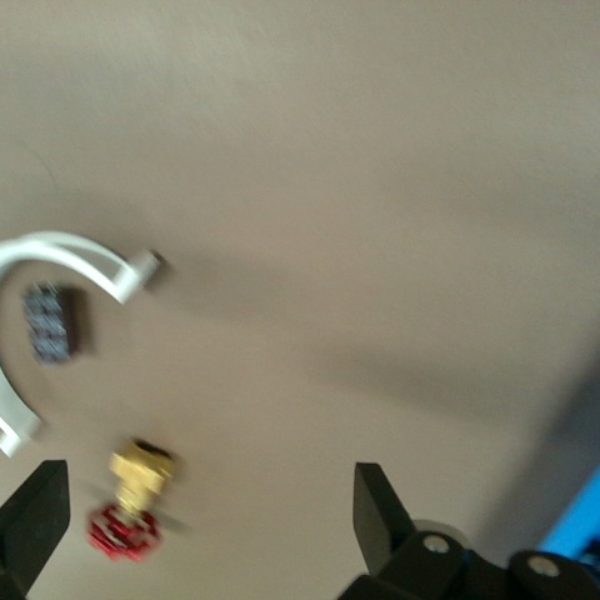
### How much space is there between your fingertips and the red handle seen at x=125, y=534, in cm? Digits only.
21.3

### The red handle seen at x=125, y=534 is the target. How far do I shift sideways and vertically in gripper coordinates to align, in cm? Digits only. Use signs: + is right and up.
[-7.2, -11.4]

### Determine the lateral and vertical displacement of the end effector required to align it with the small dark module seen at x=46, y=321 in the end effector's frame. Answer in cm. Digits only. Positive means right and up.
[-11.2, 4.0]

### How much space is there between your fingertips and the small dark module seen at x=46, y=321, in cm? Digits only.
18.5

